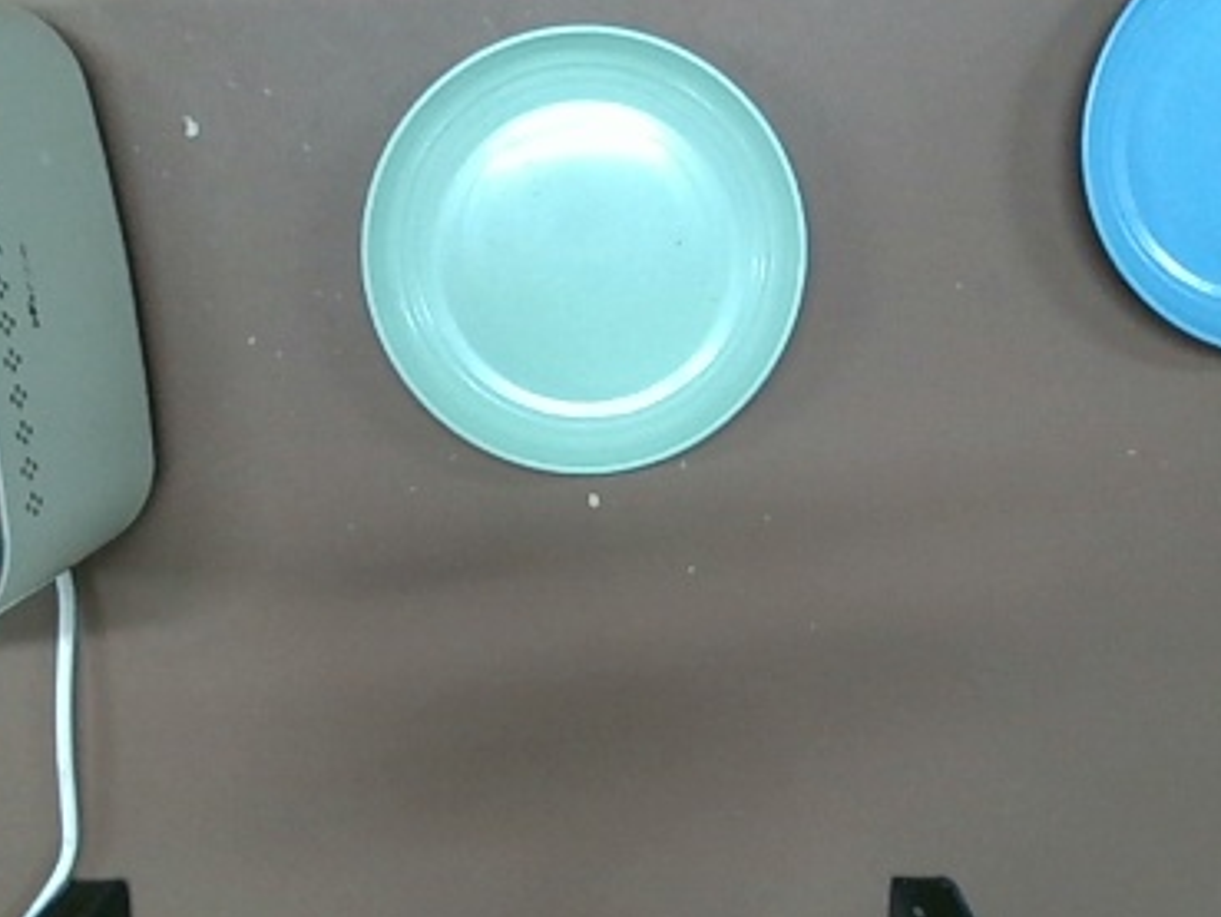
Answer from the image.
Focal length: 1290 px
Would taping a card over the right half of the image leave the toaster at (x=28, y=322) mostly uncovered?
Yes.
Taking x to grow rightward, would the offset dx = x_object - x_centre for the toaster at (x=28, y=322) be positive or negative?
Negative.
